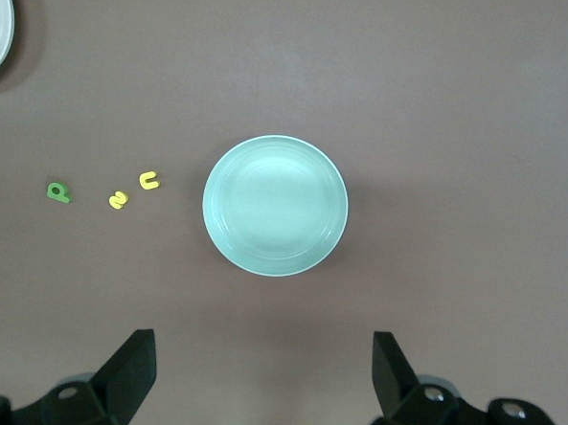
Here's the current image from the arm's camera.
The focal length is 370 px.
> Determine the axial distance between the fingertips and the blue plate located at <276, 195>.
Roughly 367 mm.
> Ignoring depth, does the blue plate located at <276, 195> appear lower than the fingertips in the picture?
No.
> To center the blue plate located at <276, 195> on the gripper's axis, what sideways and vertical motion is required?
Left by 9 mm; up by 33 mm.
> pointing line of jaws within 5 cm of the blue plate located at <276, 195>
Yes.
